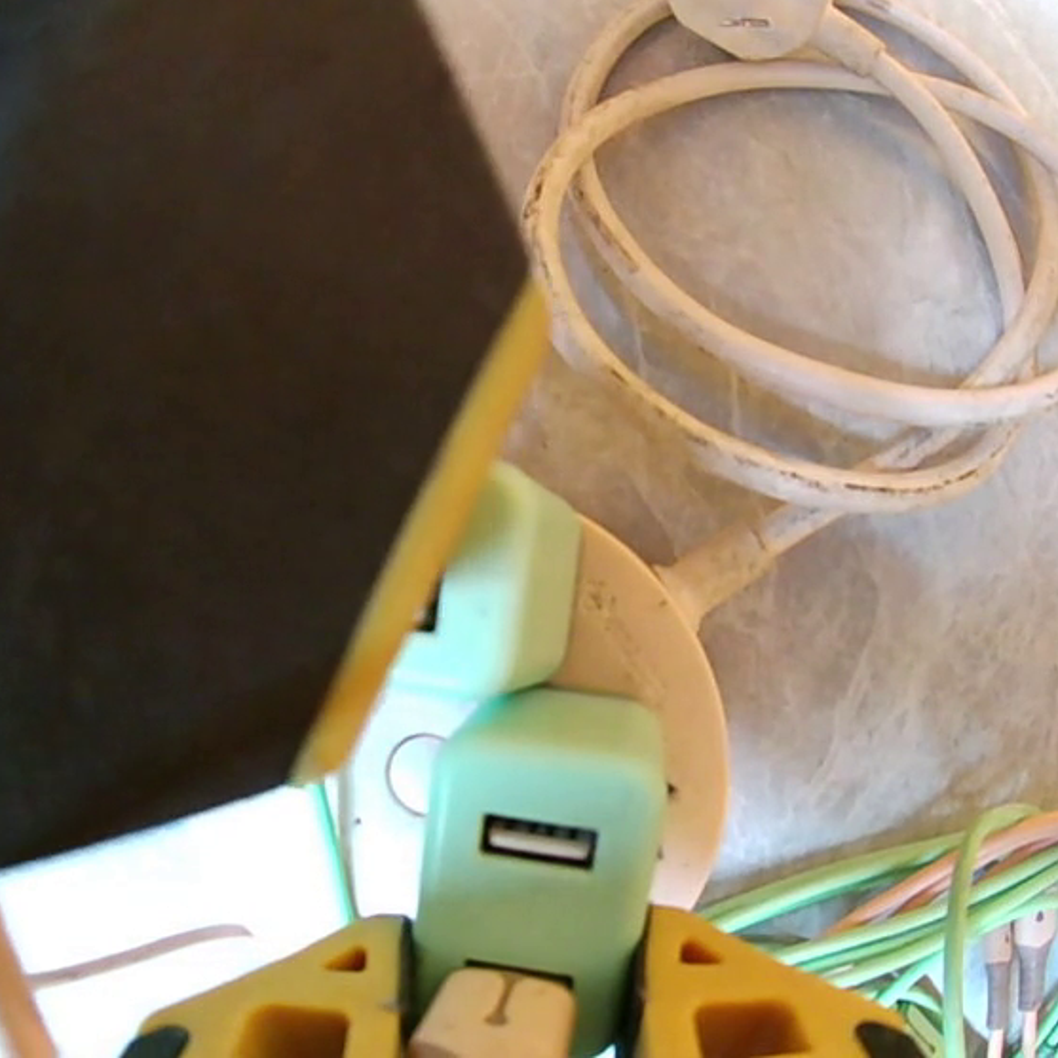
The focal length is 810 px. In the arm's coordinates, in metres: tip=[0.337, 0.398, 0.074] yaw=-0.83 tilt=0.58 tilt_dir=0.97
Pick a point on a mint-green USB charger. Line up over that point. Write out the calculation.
Mint-green USB charger: pixel (547, 802)
Spot straight below the gripper: (532, 923)
Error right in the image ≈ 0.003 m
Error up in the image ≈ 0.020 m
Image right, in the arm's axes = (cos(yaw), sin(yaw)) = (cos(-0.83), sin(-0.83)) = (0.675, -0.738)
Image up, in the arm's axes = (-sin(yaw), cos(yaw)) = (0.738, 0.675)
Move = error right × image right + error up × image up = 0.003 × (0.675, -0.738) + 0.020 × (0.738, 0.675) = (0.017, 0.011) m
Goal = tip + move = (0.337, 0.398) + (0.017, 0.011) = (0.354, 0.409) m
Distance to move = √(0.017² + 0.011²) = 0.02025 m
Lined up before moving (within 0.02 m)? 0.02025 ≥ 0.02, so no
